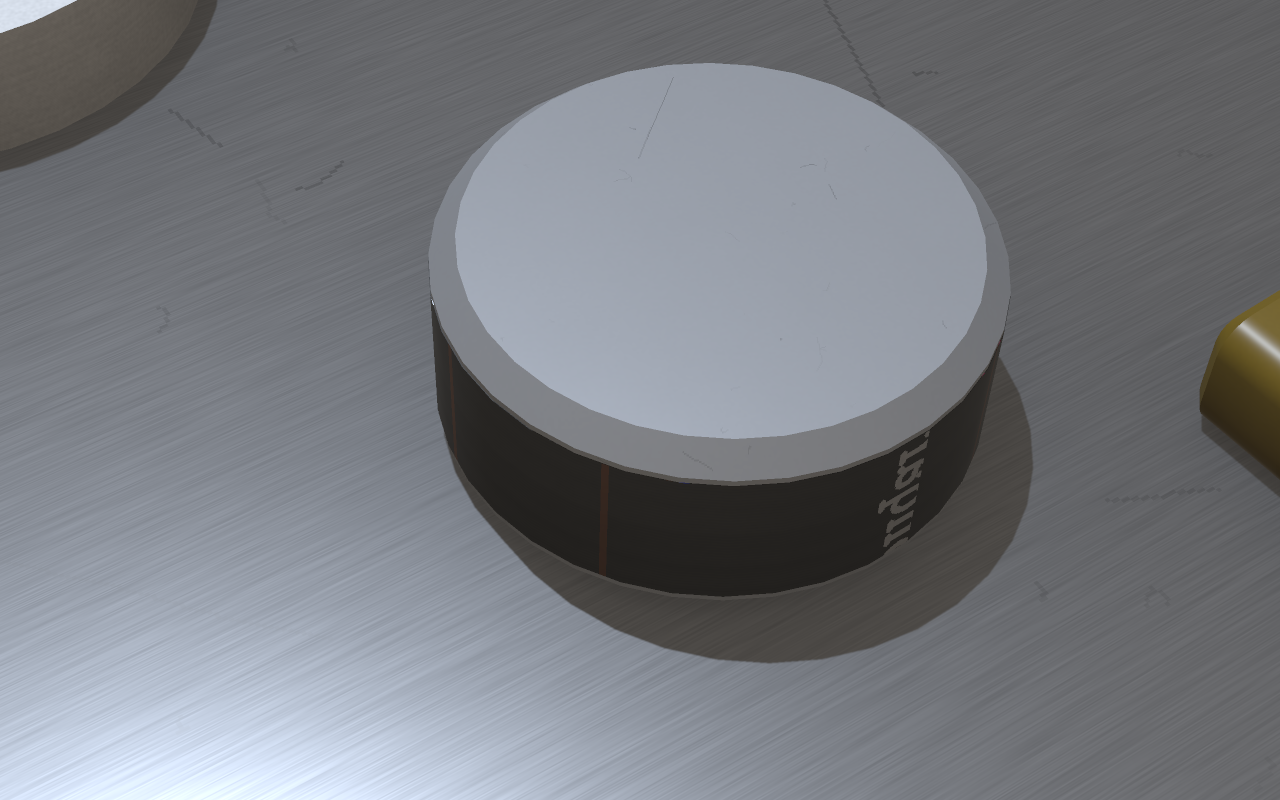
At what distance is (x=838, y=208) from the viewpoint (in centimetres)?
31.4

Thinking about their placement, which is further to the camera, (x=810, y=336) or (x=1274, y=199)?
(x=1274, y=199)

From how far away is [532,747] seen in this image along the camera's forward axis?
11.51 inches

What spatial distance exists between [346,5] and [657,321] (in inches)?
5.11

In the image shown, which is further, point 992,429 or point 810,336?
point 992,429

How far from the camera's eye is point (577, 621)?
306mm

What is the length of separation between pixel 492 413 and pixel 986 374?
0.070 metres

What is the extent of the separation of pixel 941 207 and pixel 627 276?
49 mm

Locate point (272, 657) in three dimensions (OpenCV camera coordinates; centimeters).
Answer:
(-5.2, 3.6, 30.1)

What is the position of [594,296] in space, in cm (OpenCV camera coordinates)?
(-0.6, -1.5, 30.0)

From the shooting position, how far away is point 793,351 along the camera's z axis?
295 mm

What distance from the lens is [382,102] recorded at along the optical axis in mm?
379

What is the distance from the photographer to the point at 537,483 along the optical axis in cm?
29.8

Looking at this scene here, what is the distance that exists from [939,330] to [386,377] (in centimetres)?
9.0

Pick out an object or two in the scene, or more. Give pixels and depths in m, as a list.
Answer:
- can (715,329): 0.297 m

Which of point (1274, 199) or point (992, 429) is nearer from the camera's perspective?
point (992, 429)

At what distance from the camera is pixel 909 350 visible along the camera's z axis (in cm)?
29.5

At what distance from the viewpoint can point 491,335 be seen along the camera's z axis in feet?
0.968
